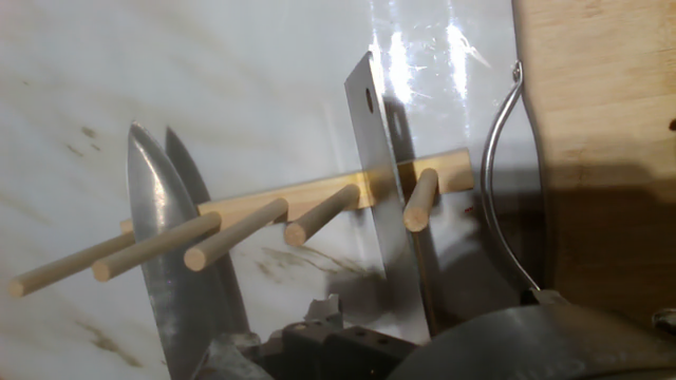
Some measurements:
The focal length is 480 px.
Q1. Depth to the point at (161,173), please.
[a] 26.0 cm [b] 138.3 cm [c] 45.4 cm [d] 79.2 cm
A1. a

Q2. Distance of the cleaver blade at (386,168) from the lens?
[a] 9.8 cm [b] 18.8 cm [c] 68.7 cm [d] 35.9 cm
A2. b

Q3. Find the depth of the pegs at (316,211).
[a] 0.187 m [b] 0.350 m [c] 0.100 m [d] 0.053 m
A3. a

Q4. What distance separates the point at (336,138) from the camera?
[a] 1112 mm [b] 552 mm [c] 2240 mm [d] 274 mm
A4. d

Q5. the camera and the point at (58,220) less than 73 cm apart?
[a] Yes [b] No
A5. a

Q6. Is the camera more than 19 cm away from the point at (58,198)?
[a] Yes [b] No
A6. a

